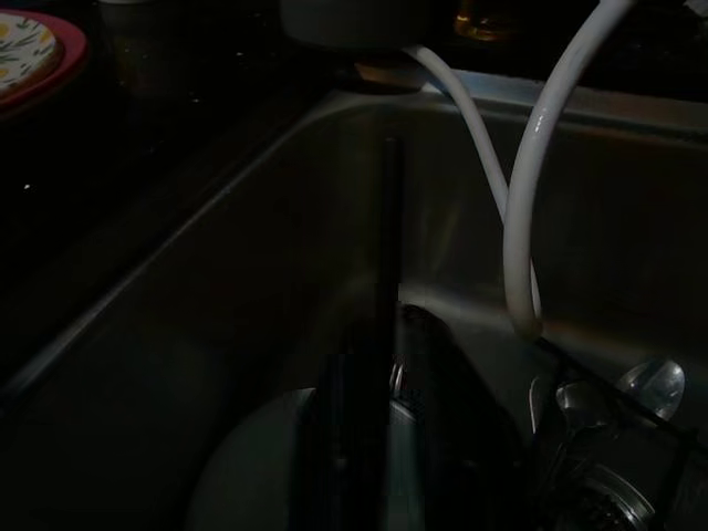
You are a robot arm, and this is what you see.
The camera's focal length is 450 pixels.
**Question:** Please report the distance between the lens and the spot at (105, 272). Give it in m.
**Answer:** It's roughly 0.175 m from the lens.

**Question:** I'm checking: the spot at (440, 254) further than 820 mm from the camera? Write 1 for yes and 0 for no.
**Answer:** 0

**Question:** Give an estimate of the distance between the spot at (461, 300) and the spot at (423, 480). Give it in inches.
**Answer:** approx 13.0 in

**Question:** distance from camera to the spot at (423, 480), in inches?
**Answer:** Somewhere near 2.6 in.

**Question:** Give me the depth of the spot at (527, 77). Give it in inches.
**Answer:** Close to 12.0 in.

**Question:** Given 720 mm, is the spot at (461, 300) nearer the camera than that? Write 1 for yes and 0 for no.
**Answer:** 1

